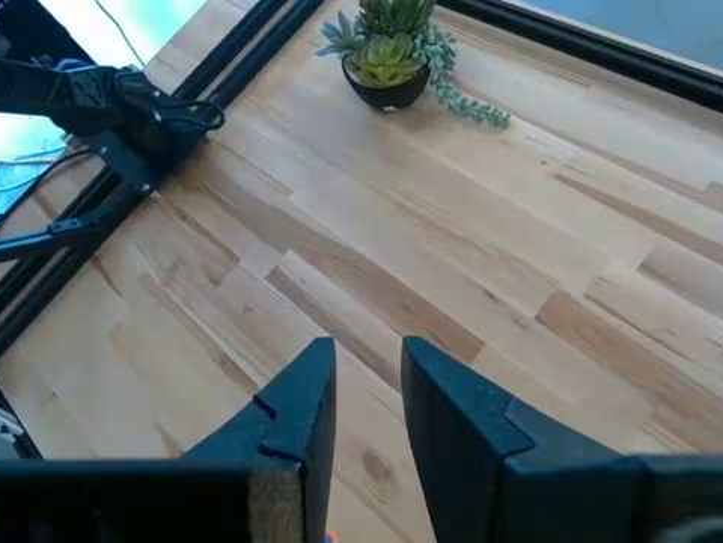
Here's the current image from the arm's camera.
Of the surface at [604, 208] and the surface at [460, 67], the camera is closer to the surface at [604, 208].
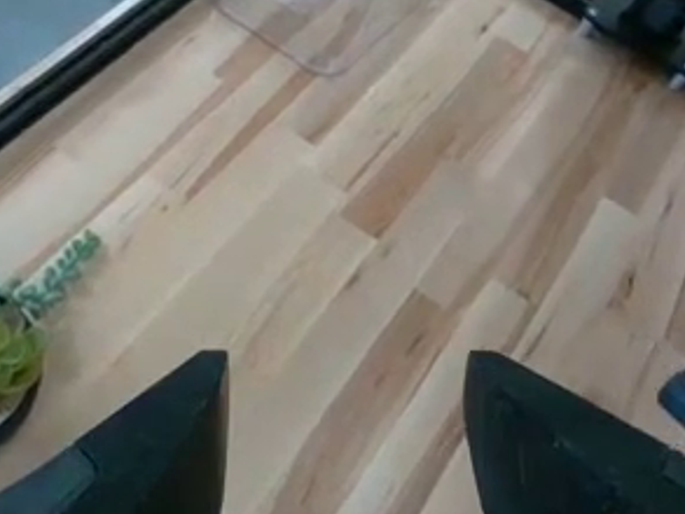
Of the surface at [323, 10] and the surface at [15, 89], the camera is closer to the surface at [15, 89].
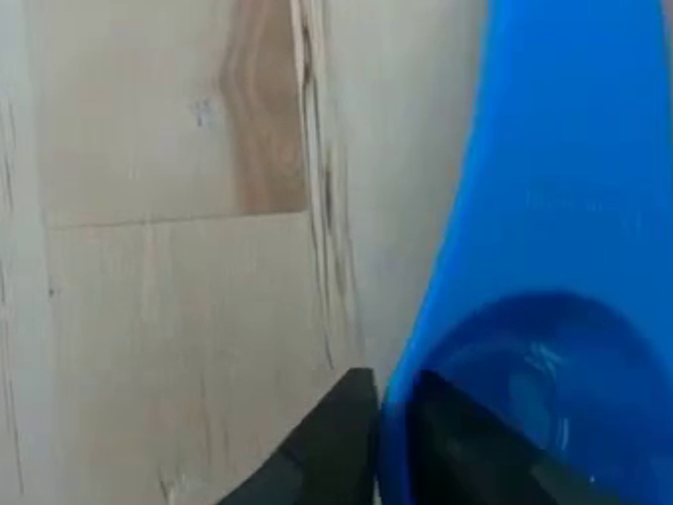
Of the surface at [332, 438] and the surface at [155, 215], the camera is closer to the surface at [332, 438].
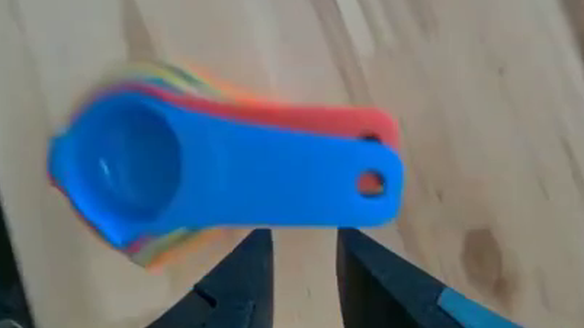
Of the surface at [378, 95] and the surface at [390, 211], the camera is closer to the surface at [390, 211].
